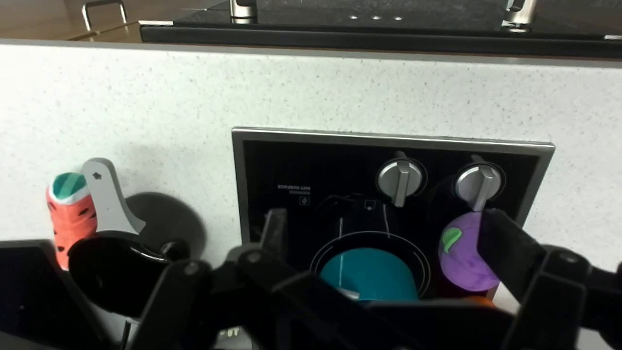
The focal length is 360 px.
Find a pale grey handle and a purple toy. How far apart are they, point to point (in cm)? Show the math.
Pale grey handle: at (117, 219), depth ≈ 32.1 cm
Purple toy: at (467, 271), depth ≈ 33.2 cm
Offset across the image ≈ 32.4 cm
Depth offset = 33.2 - 32.1 = 1.1 cm
Total distance = √(offset across the image² + depth offset²) = √(32.4² + 1.1²) = 32.4 cm
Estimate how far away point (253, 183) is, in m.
0.372
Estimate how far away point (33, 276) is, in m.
0.458
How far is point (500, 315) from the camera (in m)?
0.091
